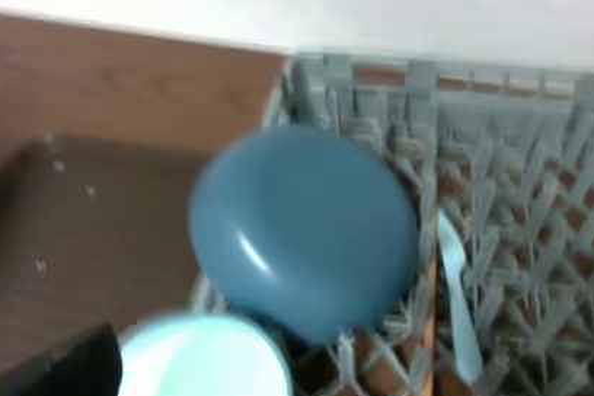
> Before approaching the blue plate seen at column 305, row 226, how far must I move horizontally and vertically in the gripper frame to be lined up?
left by 1.9 inches and down by 4.1 inches
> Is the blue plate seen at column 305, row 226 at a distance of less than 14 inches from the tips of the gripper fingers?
yes
